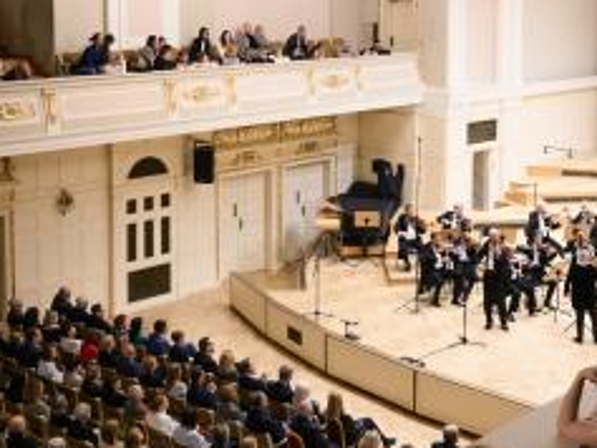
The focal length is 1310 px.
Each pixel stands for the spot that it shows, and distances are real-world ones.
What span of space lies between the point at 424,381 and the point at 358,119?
31.3ft

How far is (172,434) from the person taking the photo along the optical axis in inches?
492

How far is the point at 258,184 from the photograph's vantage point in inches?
868

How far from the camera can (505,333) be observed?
17.5m

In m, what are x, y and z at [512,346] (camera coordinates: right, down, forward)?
(2.79, 1.59, 16.93)

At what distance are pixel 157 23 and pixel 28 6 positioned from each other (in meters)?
2.01

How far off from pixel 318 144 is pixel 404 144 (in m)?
1.63

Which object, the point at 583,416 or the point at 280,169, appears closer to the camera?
the point at 583,416

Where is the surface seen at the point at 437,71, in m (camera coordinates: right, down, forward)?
(2.44, -2.68, 23.18)

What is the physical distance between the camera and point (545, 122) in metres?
25.7

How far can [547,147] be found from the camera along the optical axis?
25793 millimetres

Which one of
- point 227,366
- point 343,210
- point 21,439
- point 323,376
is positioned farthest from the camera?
point 343,210

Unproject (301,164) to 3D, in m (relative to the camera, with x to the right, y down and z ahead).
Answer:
(0.05, -1.02, 22.81)

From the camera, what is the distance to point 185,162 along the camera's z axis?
20.6 m

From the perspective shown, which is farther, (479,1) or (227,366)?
(479,1)

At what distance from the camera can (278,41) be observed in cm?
2266

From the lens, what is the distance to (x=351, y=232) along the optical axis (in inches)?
848

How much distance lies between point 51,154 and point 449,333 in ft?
20.2

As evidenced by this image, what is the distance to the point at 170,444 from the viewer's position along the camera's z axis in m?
12.5

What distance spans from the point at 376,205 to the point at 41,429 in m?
9.88

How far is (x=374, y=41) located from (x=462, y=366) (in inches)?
357

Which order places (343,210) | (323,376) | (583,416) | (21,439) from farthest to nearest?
(343,210), (323,376), (21,439), (583,416)
